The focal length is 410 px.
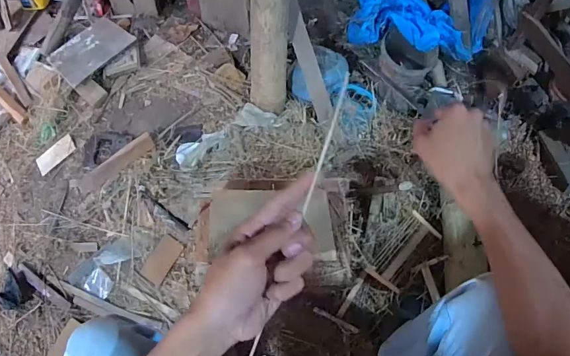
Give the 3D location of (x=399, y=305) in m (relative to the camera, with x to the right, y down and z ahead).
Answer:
(0.231, 0.267, 0.784)

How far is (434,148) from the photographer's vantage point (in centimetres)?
39.8

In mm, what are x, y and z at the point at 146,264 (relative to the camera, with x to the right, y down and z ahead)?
(-316, 205, 881)

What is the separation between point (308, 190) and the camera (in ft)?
1.12

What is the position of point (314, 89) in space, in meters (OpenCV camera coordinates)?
(0.072, -0.214, 0.965)

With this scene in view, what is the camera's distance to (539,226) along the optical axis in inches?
31.74

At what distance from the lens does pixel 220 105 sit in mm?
1034

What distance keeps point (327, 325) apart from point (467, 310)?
0.45m

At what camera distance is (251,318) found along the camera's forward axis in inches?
12.24

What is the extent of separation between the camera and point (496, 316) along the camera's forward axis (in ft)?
1.16

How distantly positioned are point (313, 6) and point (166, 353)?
3.361 ft

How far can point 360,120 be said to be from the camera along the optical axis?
3.098ft

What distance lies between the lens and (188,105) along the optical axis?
1.06 m

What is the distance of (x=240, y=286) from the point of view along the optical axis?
29.8 cm
